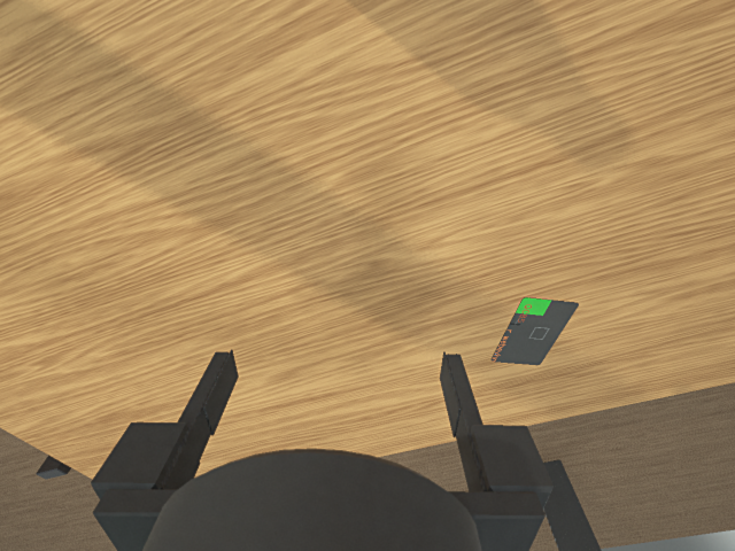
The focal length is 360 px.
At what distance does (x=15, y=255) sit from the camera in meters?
0.284

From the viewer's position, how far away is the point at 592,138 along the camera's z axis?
24.0 centimetres

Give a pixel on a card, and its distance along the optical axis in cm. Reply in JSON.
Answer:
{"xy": [533, 331], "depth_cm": 34.6}

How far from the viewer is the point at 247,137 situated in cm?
23.5

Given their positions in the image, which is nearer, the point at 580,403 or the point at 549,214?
the point at 549,214

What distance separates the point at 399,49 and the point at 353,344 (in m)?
0.247

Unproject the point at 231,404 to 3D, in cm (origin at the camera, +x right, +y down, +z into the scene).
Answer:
(-15.2, 14.5, 40.5)

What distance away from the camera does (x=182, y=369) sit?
36.8 cm

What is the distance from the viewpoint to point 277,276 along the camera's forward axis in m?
0.301

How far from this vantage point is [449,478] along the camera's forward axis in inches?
93.61

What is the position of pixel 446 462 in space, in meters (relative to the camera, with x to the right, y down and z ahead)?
(0.489, 1.161, 2.250)

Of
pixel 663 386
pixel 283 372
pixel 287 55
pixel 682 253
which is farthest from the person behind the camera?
pixel 663 386

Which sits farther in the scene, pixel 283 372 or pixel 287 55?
pixel 283 372

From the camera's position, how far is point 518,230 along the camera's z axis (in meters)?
0.280

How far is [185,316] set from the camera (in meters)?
0.325

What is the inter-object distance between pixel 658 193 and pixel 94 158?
0.396m

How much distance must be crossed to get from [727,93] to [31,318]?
0.554 meters

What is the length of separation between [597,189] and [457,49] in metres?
0.144
